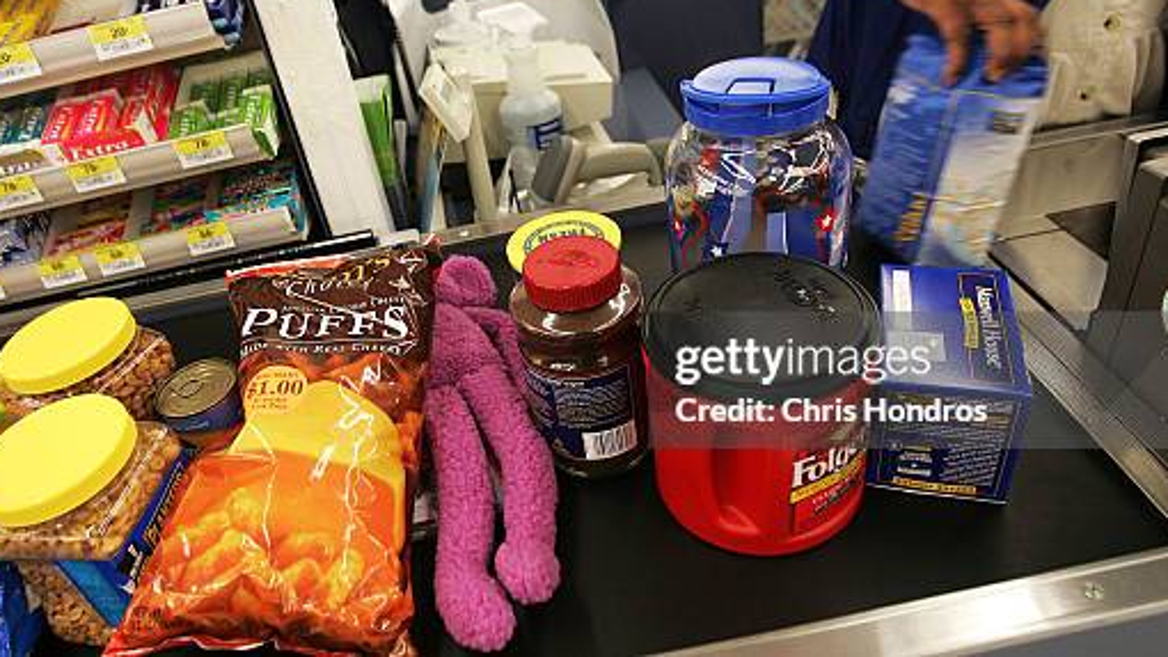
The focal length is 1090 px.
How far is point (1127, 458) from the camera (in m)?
0.802
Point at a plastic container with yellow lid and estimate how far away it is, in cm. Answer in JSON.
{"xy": [76, 507], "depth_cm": 70.7}
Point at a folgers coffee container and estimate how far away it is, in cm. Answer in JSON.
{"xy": [761, 399], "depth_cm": 65.5}
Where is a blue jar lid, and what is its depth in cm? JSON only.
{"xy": [756, 97], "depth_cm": 79.3}
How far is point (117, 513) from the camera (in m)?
0.725
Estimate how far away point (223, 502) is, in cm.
73.2
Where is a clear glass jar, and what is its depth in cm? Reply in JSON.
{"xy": [759, 165], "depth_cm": 85.4}
